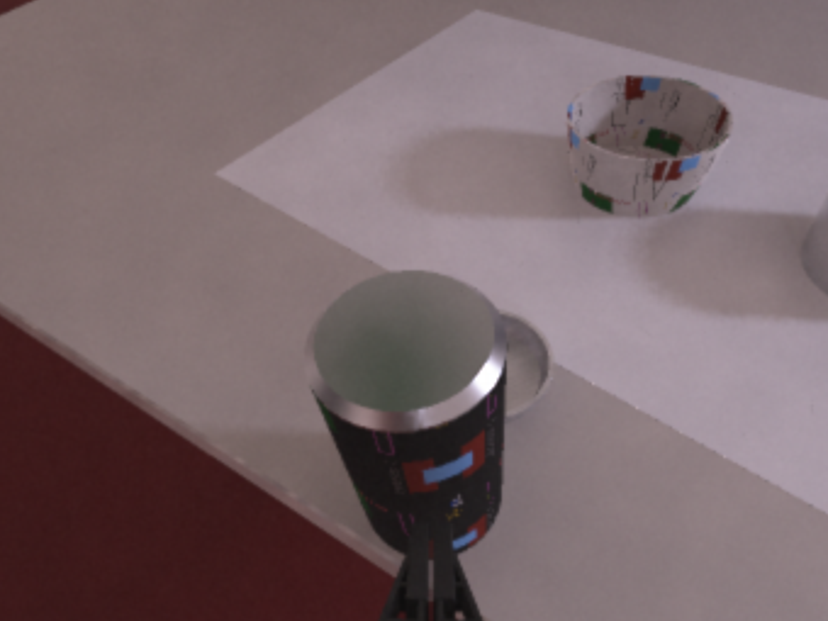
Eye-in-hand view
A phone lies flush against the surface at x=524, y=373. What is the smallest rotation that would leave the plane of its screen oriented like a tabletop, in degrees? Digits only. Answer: 1
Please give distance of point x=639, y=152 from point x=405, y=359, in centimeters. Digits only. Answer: 34
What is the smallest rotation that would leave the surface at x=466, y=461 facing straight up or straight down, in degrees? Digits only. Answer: 90
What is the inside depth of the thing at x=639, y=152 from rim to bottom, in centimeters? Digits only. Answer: 5
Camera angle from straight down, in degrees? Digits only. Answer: 42
